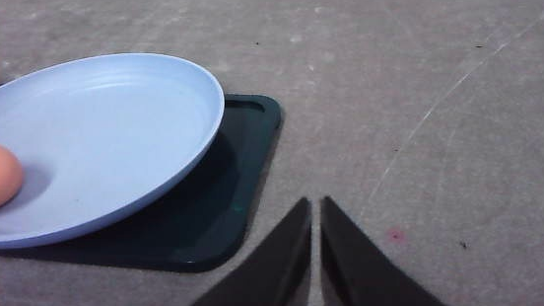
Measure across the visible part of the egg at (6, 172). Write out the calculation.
Real size ≈ 3.2 cm
Edges: (6, 148), (6, 201)
Size in the image = 201 - 148 = 53 px
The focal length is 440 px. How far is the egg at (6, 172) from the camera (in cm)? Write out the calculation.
Depth = focal length · real size / size in the image = 440 · 3.2 / 53 = 26.6 cm
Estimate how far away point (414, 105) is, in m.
0.363
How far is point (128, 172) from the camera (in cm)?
29.3
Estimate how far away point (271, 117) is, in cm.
34.1
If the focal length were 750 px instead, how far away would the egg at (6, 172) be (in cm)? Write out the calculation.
Depth = focal length · real size / size in the image = 750 · 3.2 / 53 = 45.3 cm
